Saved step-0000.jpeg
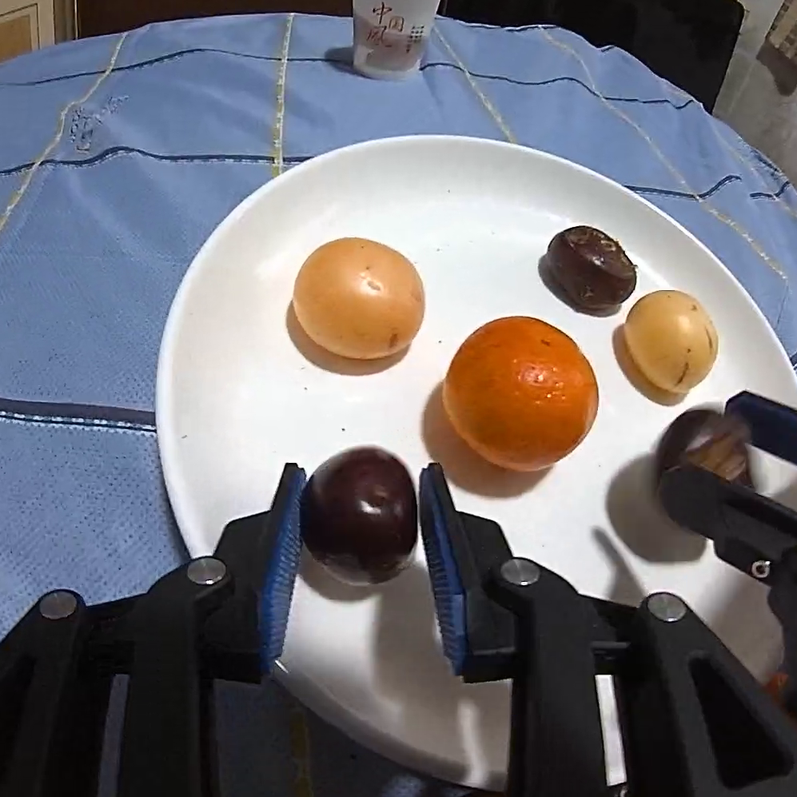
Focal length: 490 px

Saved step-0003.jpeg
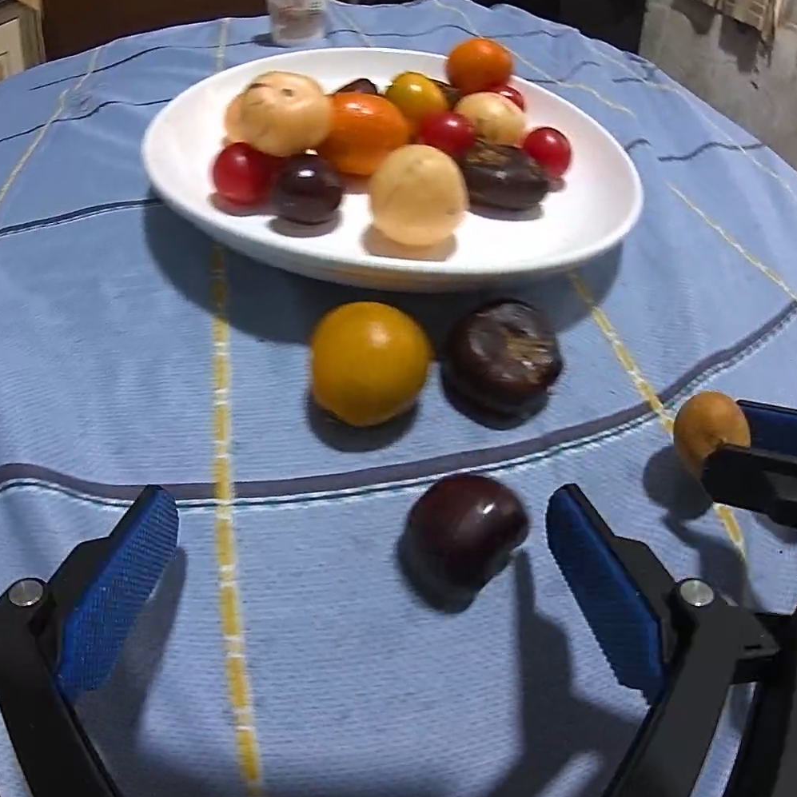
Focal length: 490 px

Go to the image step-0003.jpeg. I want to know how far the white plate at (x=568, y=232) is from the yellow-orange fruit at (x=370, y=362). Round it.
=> Roughly 5 in in a straight line.
